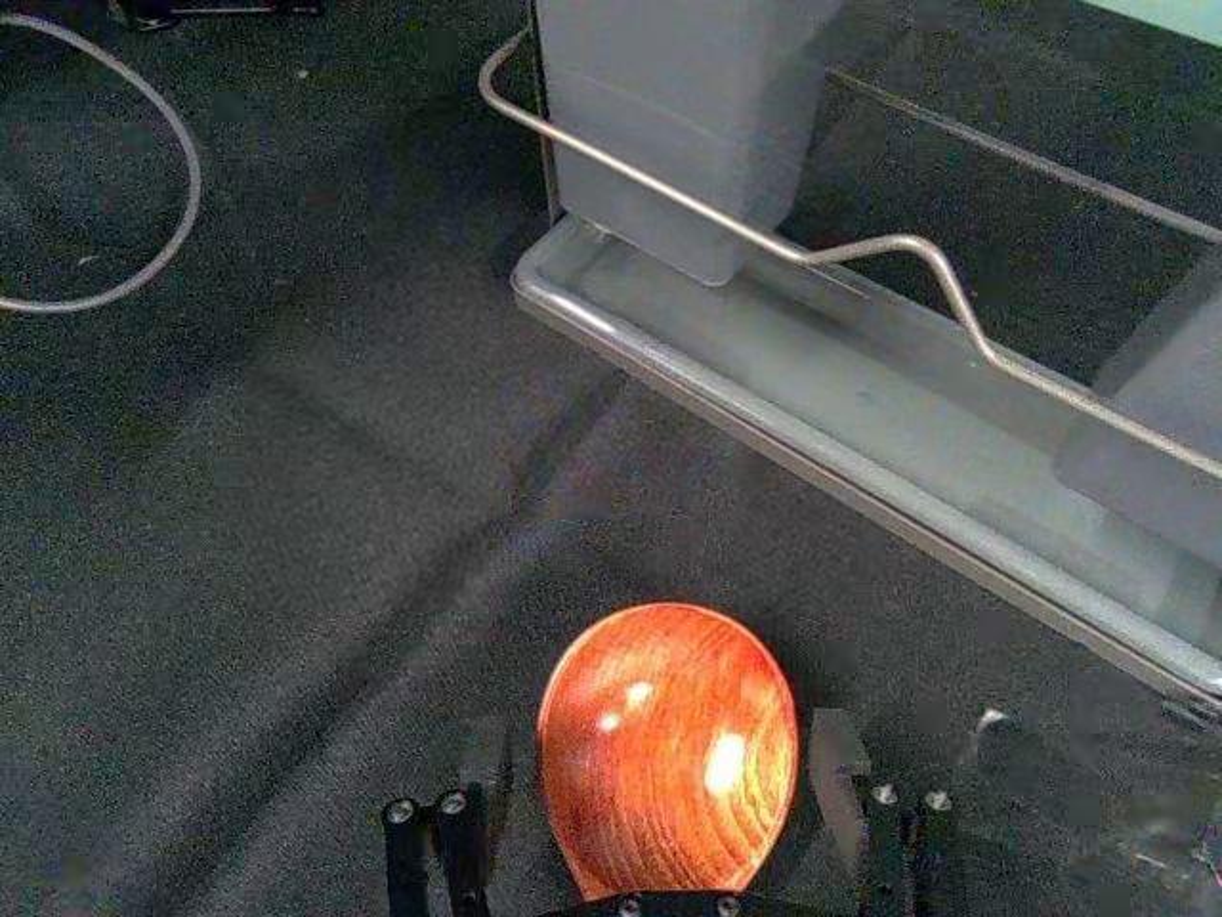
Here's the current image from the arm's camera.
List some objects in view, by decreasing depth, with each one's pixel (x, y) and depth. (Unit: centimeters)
1. gray plastic container: [718, 100], 16.0 cm
2. gray plastic container: [1167, 377], 14.4 cm

